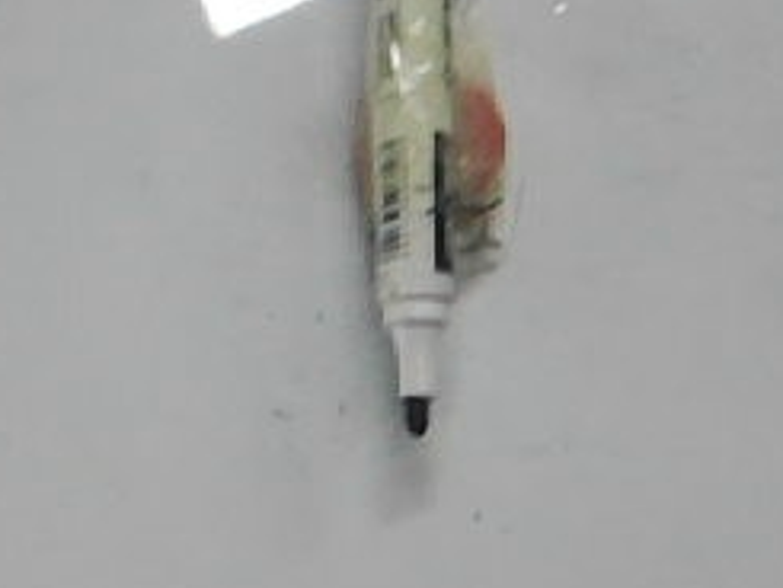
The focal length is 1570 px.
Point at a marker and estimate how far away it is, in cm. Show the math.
Pixel: (407, 23)
Opposite edges: (369, 127), (452, 127)
Span in the image = 452 - 369 = 83 px
Physical span ~ 1.6 cm
Depth = focal length * physical span / span in the image = 1570 * 1.6 / 83 = 30.3 cm
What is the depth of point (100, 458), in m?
0.325
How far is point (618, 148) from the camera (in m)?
0.319
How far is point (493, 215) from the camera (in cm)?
31.5
